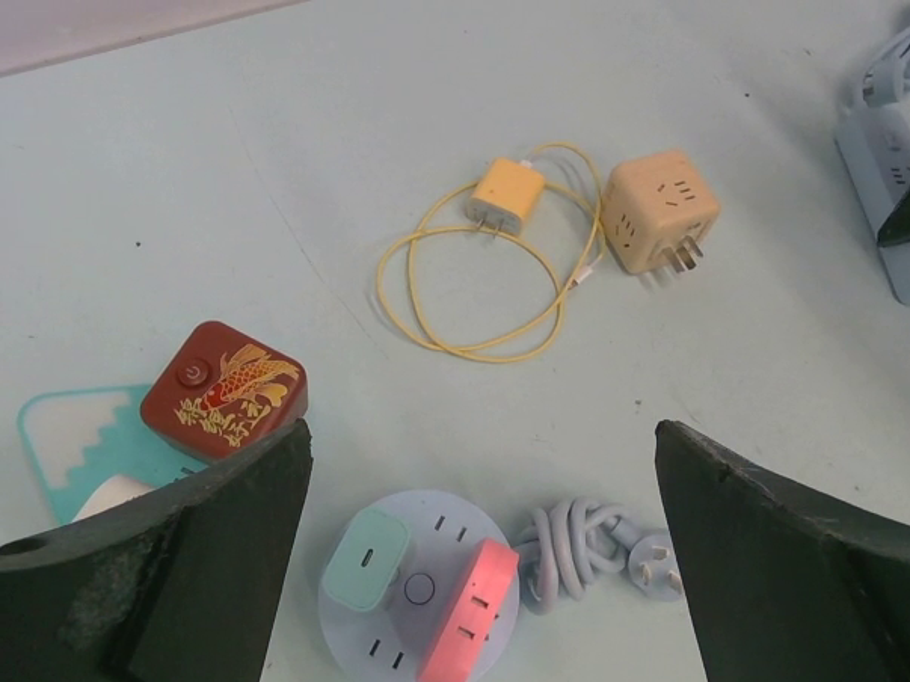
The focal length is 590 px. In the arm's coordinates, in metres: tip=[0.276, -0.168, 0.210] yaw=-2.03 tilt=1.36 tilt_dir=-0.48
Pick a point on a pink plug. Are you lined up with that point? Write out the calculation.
Pink plug: pixel (474, 604)
Spot straight below the gripper: (459, 555)
Offset right in the image ≈ 0.004 m
Offset up in the image ≈ -0.029 m
Image right, in the arm's axes = (cos(yaw), sin(yaw)) = (cos(-2.03), sin(-2.03)) = (-0.443, -0.896)
Image up, in the arm's axes = (-sin(yaw), cos(yaw)) = (0.896, -0.443)
Move = offset right × image right + offset up × image up = 0.004 × (-0.443, -0.896) + (-0.029) × (0.896, -0.443) = (-0.028, 0.009) m
Goal = tip + move = (0.276, -0.168) + (-0.028, 0.009) = (0.248, -0.159) m
Distance to move = √((-0.028)² + 0.009²) = 0.029 m
Lined up (within 0.02 m)? 0.029 ≥ 0.02, so no
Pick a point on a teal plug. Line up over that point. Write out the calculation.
Teal plug: pixel (359, 572)
Spot straight below the gripper: (459, 555)
Offset right in the image ≈ -0.044 m
Offset up in the image ≈ -0.014 m
Image right, in the arm's axes = (cos(yaw), sin(yaw)) = (cos(-2.03), sin(-2.03)) = (-0.443, -0.896)
Image up, in the arm's axes = (-sin(yaw), cos(yaw)) = (0.896, -0.443)
Move = offset right × image right + offset up × image up = -0.044 × (-0.443, -0.896) + (-0.014) × (0.896, -0.443) = (0.007, 0.046) m
Goal = tip + move = (0.276, -0.168) + (0.007, 0.046) = (0.283, -0.122) m
Distance to move = √(0.007² + 0.046²) = 0.047 m
Lined up before the move (within 0.02 m)? 0.047 ≥ 0.02, so no
